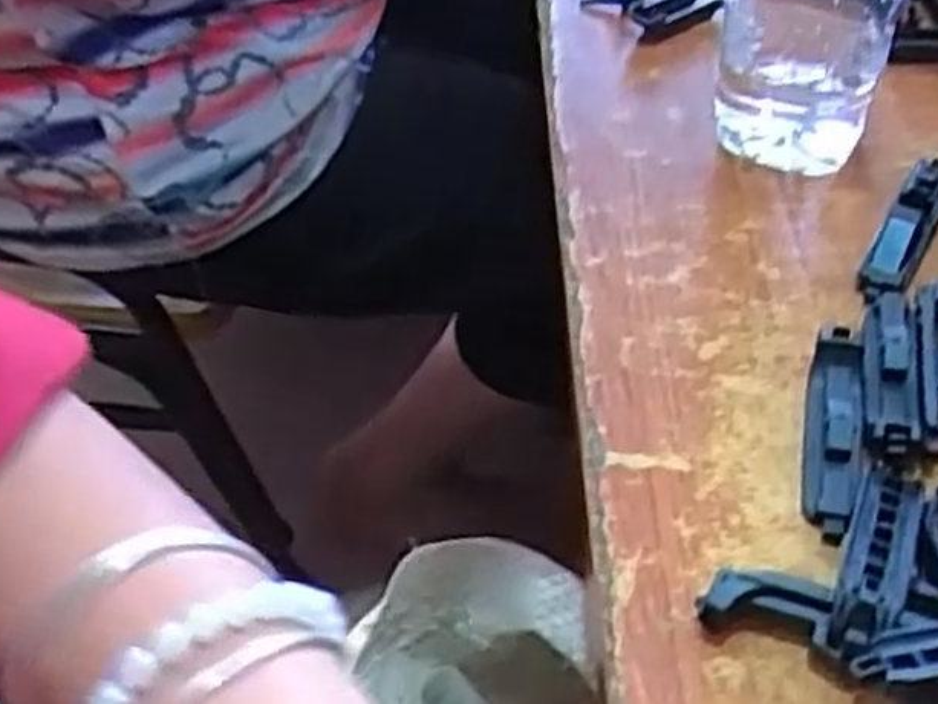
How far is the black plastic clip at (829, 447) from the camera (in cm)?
36.7
